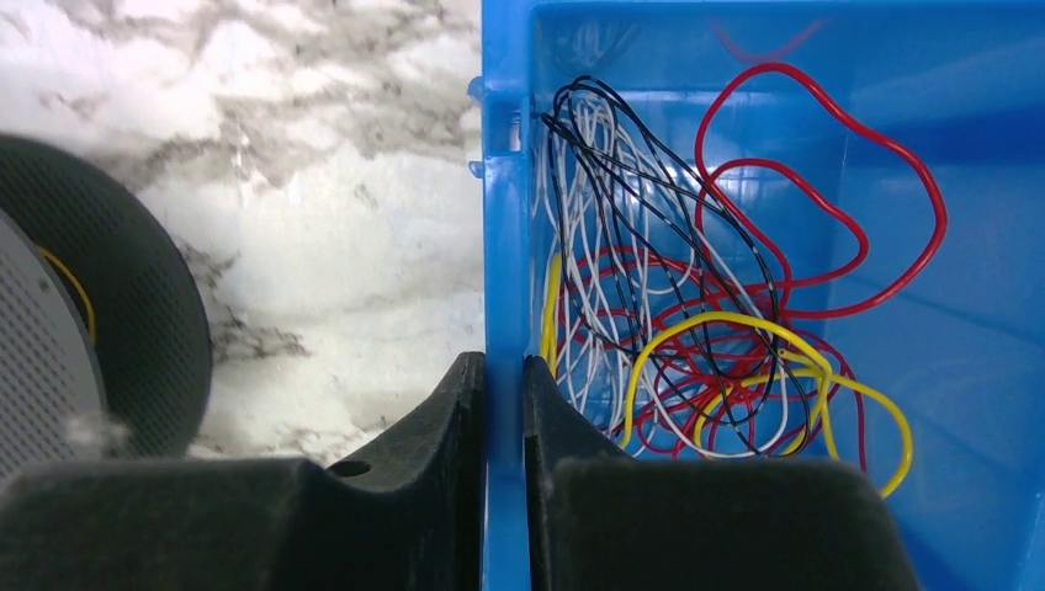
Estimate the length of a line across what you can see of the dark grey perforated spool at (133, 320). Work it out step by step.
Real span ≈ 15.3 cm
Opposite edges: (50, 147), (190, 437)
Span in the image = √((190 − 50)² + (437 − 147)²) = 322 px
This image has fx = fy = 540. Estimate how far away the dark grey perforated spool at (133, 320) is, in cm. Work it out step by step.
Depth = focal length × real span / span in the image = 540 × 15.3 / 322 = 25.7 cm
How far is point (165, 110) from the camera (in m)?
0.240
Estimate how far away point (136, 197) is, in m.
0.251
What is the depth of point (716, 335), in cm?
21.6
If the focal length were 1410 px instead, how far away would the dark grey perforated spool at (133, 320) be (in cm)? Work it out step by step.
Depth = focal length × real span / span in the image = 1410 × 15.3 / 322 = 67.0 cm
